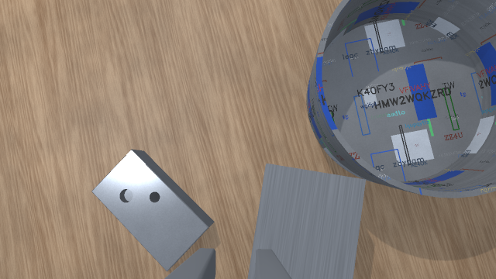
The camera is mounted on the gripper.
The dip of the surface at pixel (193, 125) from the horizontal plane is 0 degrees.
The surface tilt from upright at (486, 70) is 3 degrees.
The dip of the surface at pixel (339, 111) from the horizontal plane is 0 degrees.
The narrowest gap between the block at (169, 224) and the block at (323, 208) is 3.1 centimeters.
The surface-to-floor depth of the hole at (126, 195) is 0.7 centimeters.
